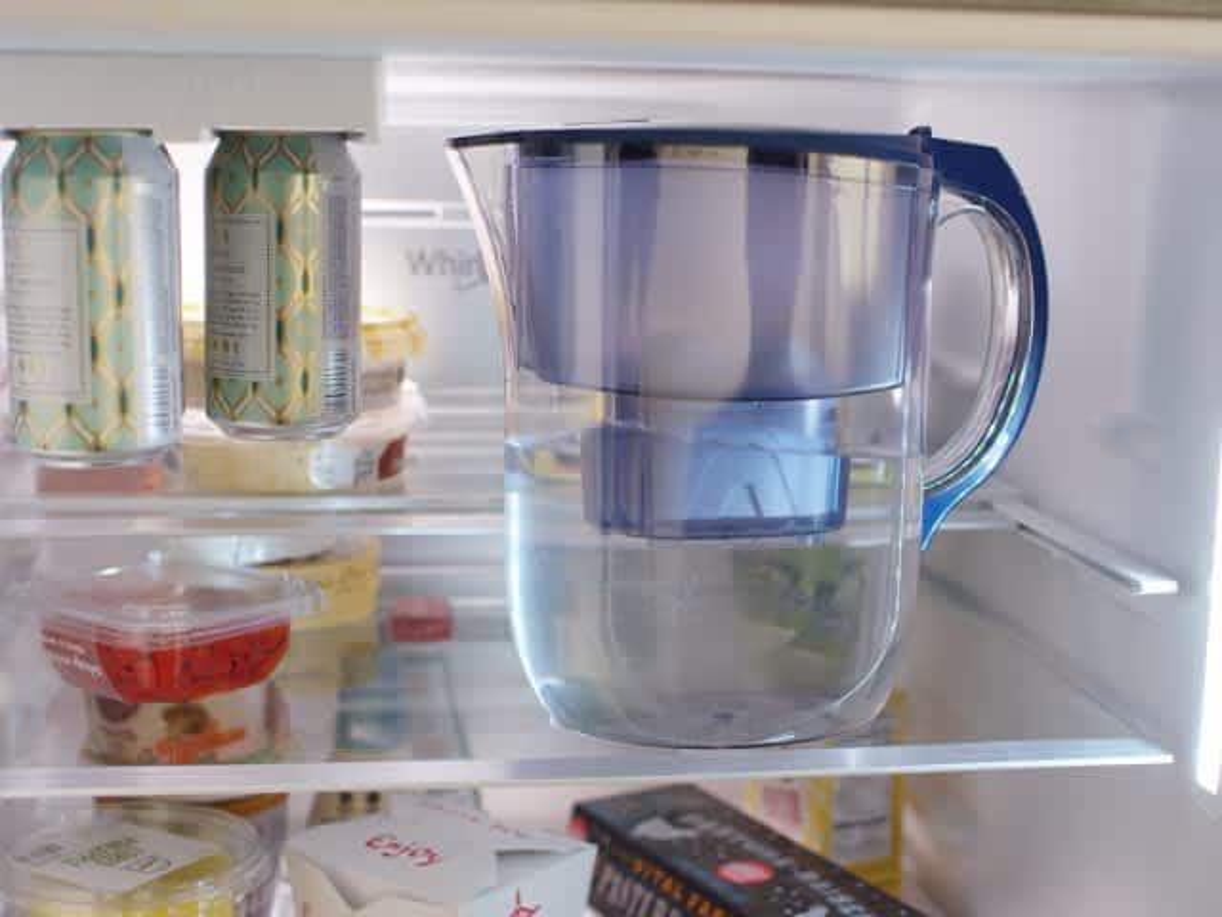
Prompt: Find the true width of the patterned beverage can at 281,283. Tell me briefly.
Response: Best guess: 62 millimetres.

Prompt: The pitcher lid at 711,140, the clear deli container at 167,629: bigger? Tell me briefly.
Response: my pick is the pitcher lid

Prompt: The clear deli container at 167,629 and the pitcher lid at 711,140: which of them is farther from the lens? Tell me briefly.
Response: The clear deli container is the more distant one.

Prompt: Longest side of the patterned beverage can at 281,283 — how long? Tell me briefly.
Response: Around 126 millimetres long.

